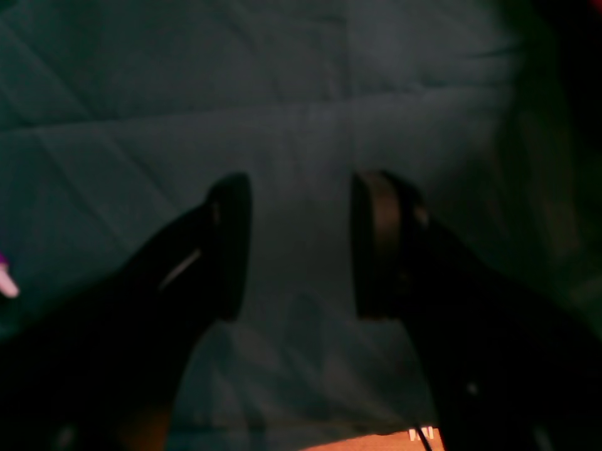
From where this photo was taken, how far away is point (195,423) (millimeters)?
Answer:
About 188 mm.
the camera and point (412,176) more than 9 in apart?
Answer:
No.
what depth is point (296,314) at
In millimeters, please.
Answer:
About 180 mm.
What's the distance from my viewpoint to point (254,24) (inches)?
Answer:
About 7.1 in.
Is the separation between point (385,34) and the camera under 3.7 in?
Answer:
No.
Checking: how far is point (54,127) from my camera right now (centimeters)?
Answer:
About 19.8 cm.
